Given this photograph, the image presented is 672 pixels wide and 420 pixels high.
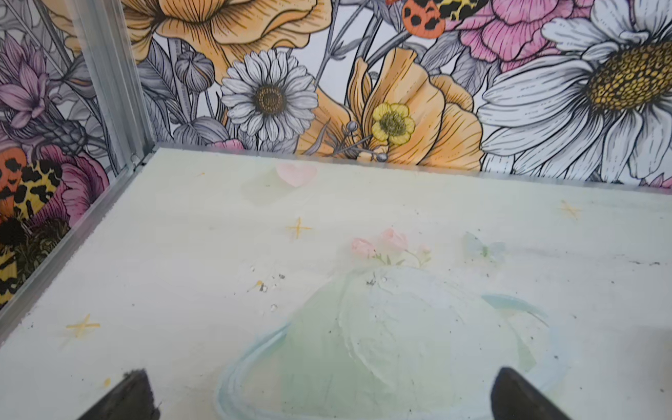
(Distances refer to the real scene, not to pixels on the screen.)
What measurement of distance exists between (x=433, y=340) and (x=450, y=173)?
0.839 ft

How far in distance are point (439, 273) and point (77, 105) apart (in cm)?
43.6

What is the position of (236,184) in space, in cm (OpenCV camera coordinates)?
(-12.3, -3.0, 41.5)

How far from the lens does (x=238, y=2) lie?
38.9 cm

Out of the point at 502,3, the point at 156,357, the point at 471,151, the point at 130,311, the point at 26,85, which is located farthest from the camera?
the point at 471,151

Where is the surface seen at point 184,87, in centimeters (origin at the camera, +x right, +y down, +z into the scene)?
(-20.5, -15.4, 45.3)

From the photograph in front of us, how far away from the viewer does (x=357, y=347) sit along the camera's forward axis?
10.97 inches

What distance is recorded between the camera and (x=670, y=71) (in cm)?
41.7

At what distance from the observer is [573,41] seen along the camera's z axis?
400 millimetres

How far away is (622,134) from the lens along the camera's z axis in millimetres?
468

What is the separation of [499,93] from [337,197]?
0.242m

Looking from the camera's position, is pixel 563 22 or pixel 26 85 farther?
pixel 563 22

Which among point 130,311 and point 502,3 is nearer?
point 130,311

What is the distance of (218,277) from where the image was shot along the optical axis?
1.045 ft

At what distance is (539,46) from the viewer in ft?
1.328

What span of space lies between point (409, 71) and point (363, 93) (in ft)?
0.206

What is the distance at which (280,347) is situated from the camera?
27.5 cm

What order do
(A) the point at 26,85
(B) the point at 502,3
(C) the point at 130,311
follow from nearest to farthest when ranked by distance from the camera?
(C) the point at 130,311, (A) the point at 26,85, (B) the point at 502,3

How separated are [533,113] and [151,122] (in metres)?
0.524

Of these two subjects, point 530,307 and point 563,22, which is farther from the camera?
point 563,22

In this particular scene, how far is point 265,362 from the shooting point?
265mm

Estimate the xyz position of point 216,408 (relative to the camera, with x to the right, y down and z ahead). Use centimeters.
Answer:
(-8.2, 12.6, 23.8)

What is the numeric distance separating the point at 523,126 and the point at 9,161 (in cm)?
57.8
